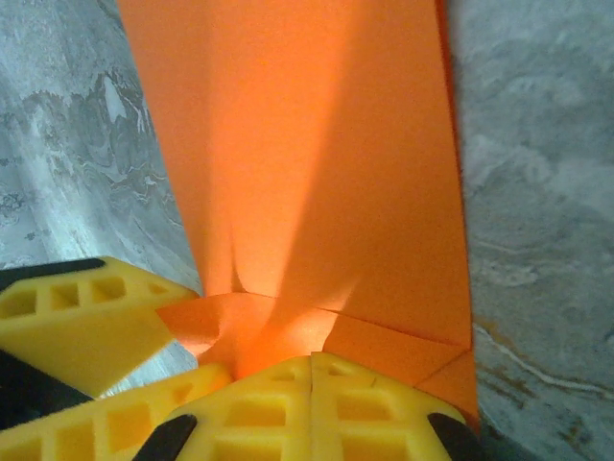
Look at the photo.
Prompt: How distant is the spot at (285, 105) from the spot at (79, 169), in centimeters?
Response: It's about 21.2cm.

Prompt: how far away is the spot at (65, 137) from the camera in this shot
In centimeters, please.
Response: Looks like 23.7cm.

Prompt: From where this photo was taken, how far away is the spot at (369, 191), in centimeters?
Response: Estimated at 6.5cm.

